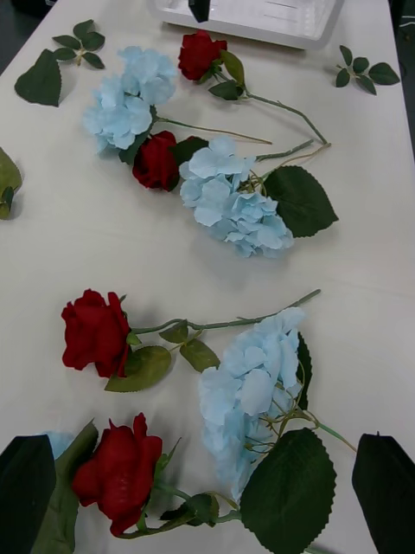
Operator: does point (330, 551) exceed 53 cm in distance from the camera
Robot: No.
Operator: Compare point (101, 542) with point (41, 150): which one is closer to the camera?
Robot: point (101, 542)
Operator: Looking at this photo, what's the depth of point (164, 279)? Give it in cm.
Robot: 42.9
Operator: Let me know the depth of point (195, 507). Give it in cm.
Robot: 28.8
